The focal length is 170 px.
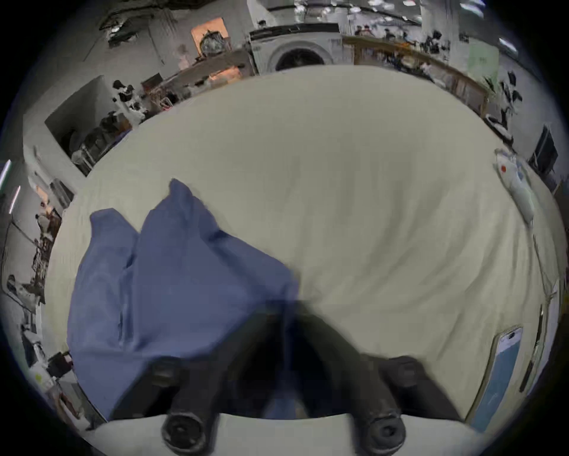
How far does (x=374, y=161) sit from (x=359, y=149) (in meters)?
0.03

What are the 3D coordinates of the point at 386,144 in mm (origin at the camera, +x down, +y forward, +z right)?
(-107, 173, 130)

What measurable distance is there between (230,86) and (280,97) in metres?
0.40

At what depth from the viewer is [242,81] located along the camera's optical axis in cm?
50.7

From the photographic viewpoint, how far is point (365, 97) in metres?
0.26

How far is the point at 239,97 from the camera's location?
0.36 m

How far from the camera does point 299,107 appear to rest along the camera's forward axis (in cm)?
25.6

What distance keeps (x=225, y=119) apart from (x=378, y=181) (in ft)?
1.03

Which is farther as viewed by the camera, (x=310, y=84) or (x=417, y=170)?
(x=310, y=84)

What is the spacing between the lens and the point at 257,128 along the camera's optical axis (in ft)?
0.78

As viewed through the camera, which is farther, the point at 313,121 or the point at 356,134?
the point at 313,121

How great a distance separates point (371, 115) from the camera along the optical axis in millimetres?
214

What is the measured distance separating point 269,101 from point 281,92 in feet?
0.21

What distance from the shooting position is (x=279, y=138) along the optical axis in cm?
21.1

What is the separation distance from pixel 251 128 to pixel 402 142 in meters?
0.23

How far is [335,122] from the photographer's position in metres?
0.21

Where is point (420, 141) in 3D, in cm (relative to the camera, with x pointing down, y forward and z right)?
(-12.4, 17.0, 19.6)

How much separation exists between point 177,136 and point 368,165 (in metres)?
0.41

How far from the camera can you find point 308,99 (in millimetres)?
274

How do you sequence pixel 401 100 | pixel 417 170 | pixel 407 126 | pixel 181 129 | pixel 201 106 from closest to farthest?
pixel 417 170 → pixel 407 126 → pixel 401 100 → pixel 181 129 → pixel 201 106

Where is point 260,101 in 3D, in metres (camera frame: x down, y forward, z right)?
(-0.285, 0.308, -0.053)

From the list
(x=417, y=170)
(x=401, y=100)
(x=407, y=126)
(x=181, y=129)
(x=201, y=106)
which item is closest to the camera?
(x=417, y=170)

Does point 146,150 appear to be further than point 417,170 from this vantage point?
Yes
